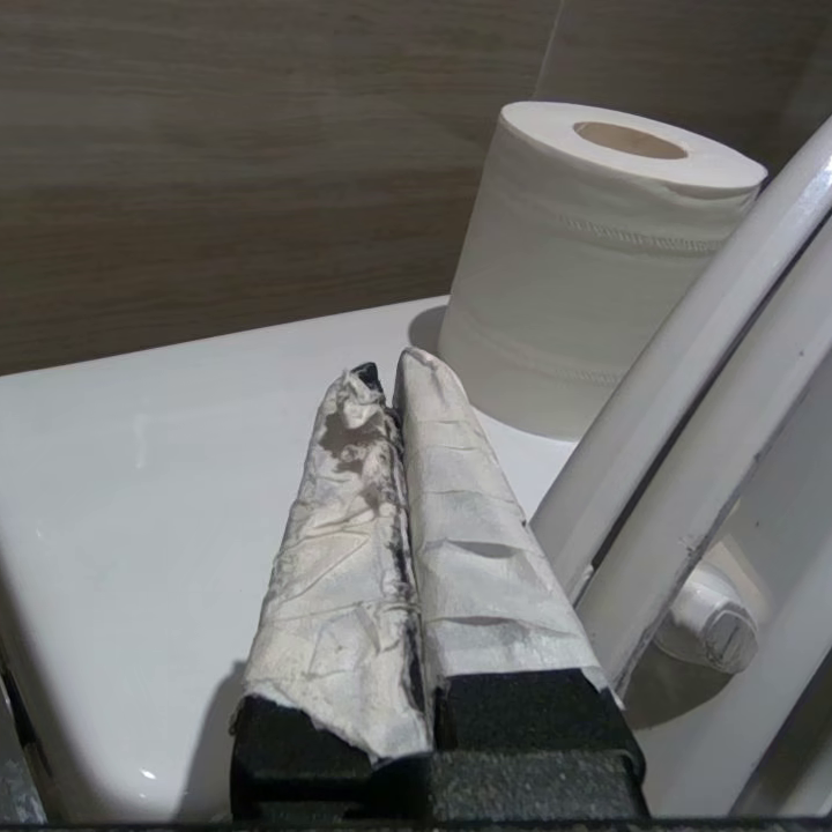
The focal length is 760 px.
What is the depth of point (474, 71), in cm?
44.7
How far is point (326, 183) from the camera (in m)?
0.43
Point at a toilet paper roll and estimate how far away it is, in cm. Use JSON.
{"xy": [581, 255], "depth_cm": 26.2}
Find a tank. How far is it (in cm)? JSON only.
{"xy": [131, 484], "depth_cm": 23.8}
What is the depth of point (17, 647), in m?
0.20
